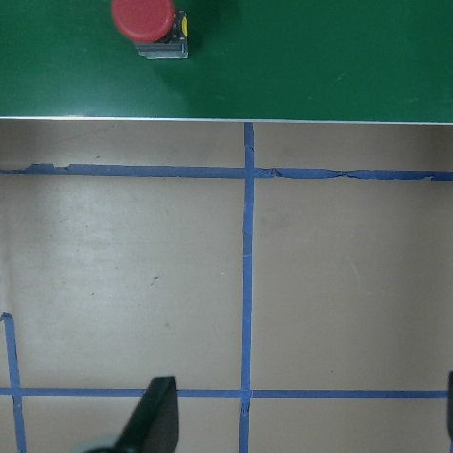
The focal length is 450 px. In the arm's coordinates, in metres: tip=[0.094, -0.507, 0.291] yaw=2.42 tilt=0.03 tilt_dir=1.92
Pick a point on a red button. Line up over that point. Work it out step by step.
Red button: at (145, 13)
Going straight down, the gripper lands at: (281, 242)
Offset right in the picture ≈ -0.089 m
Offset up in the picture ≈ 0.180 m
Picture right, in the arm's axes = (cos(yaw), sin(yaw)) = (cos(2.42), sin(2.42)) = (-0.751, 0.661)
Picture up, in the arm's axes = (-sin(yaw), cos(yaw)) = (-0.661, -0.751)
Move = offset right × picture right + offset up × picture up = -0.089 × (-0.751, 0.661) + 0.180 × (-0.661, -0.751) = (-0.052, -0.194) m
Goal = tip + move = (0.094, -0.507) + (-0.052, -0.194) = (0.042, -0.701) m
Distance to move = √((-0.052)² + (-0.194)²) = 0.201 m
Lined up to begin with (within 0.02 m)? 0.201 ≥ 0.02, so no
